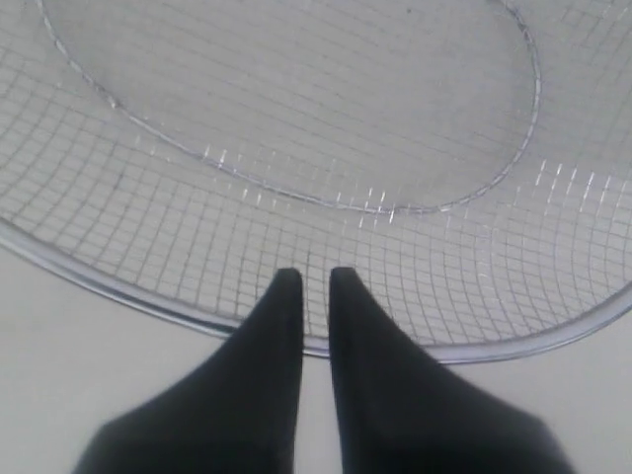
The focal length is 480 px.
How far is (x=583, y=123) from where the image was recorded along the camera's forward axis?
241 millimetres

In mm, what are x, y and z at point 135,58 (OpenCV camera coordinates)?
(-74, -65, 202)

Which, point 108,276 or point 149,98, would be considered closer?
point 108,276

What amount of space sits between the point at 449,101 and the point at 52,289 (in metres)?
0.193

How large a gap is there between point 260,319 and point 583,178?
209 mm

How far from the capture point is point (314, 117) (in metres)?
0.218

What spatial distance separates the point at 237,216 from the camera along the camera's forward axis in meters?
0.219

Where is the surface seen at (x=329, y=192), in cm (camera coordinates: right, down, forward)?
(0.7, -1.1, 22.3)

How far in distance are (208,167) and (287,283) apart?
0.111 meters

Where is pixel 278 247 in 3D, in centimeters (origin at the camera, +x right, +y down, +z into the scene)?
(-1.6, 1.5, 22.2)

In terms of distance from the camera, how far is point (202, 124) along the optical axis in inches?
8.28

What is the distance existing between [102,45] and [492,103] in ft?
0.572

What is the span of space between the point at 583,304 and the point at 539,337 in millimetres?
84

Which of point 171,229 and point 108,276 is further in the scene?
point 171,229

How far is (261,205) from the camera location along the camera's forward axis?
0.219 m

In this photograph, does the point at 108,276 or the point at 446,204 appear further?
the point at 446,204

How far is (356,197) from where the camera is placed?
22.5 centimetres

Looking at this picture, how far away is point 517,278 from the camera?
243mm

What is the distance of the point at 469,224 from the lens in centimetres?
23.6

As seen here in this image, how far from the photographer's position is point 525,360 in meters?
0.249
